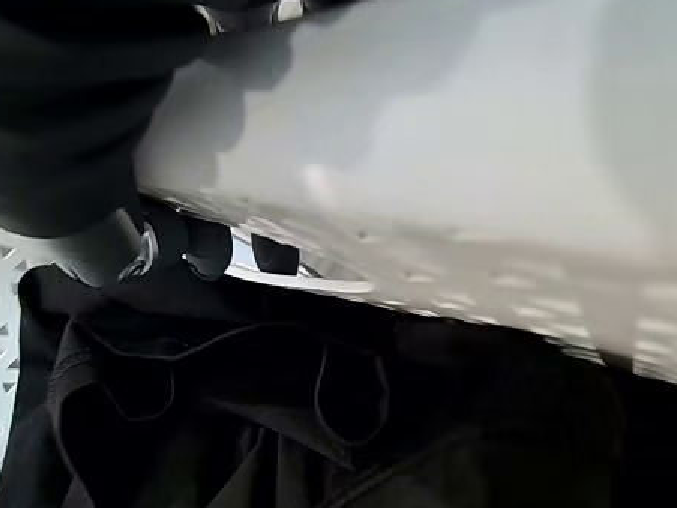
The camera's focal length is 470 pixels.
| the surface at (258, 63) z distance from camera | 69 mm |
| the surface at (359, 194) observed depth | 64 mm |
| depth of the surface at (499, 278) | 74 mm |
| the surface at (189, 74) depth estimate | 76 mm |
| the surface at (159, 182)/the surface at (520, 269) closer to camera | the surface at (520, 269) |
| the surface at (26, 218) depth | 63 mm |
